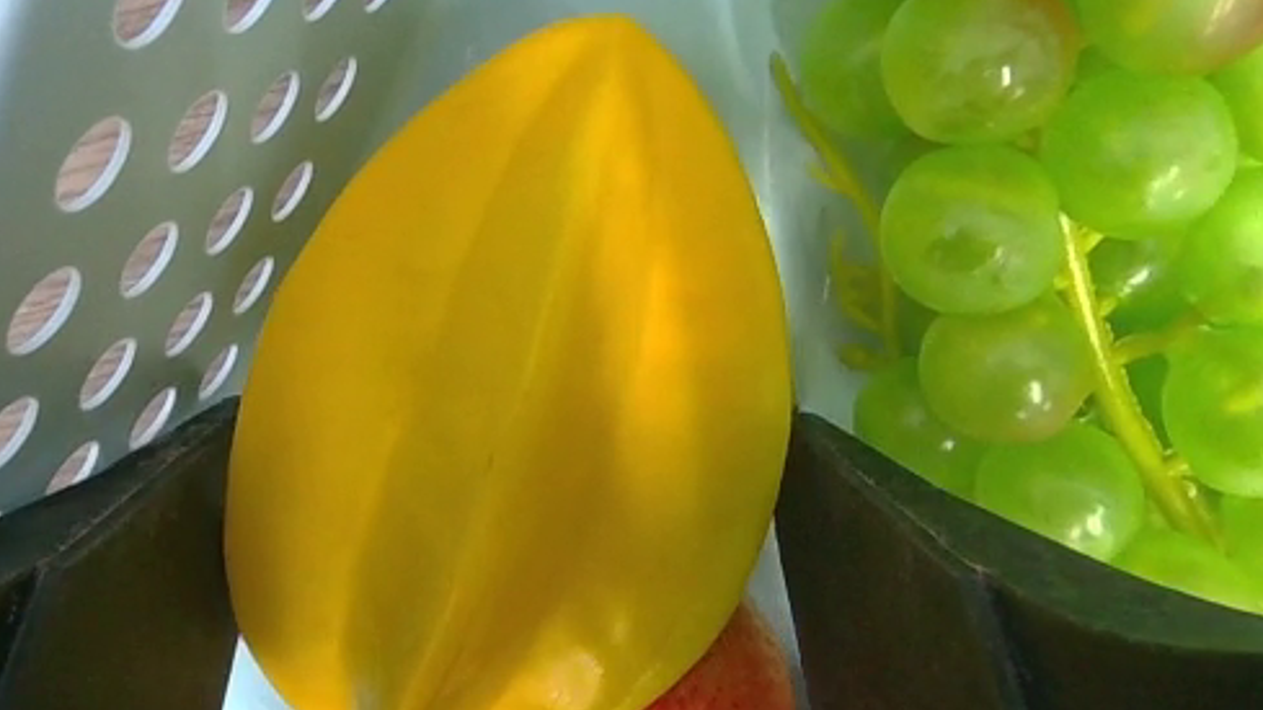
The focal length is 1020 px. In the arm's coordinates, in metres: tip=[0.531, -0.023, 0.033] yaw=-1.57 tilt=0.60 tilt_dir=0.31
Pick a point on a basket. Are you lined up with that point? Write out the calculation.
Basket: at (197, 42)
Where the gripper would land if lowered vertically: (519, 422)
Error right in the image ≈ -0.019 m
Error up in the image ≈ 0.057 m
Image right, in the arm's axes = (cos(yaw), sin(yaw)) = (cos(-1.57), sin(-1.57)) = (0.001, -1.000)
Image up, in the arm's axes = (-sin(yaw), cos(yaw)) = (1.000, 0.001)
Move = error right × image right + error up × image up = -0.019 × (0.001, -1.000) + 0.057 × (1.000, 0.001) = (0.057, 0.019) m
Goal = tip + move = (0.531, -0.023) + (0.057, 0.019) = (0.588, -0.004) m
Distance to move = √(0.057² + 0.019²) = 0.060 m
Lined up (within 0.02 m)? 0.060 ≥ 0.02, so no
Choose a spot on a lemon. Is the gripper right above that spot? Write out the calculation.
Lemon: at (523, 406)
Where the gripper would land if lowered vertically: (519, 422)
Error right in the image ≈ 0.010 m
Error up in the image ≈ 0.024 m
Image right, in the arm's axes = (cos(yaw), sin(yaw)) = (cos(-1.57), sin(-1.57)) = (0.001, -1.000)
Image up, in the arm's axes = (-sin(yaw), cos(yaw)) = (1.000, 0.001)
Move = error right × image right + error up × image up = 0.010 × (0.001, -1.000) + 0.024 × (1.000, 0.001) = (0.024, -0.010) m
Goal = tip + move = (0.531, -0.023) + (0.024, -0.010) = (0.555, -0.033) m
Distance to move = √(0.024² + (-0.010)²) = 0.026 m
Lined up (within 0.02 m)? 0.026 ≥ 0.02, so no
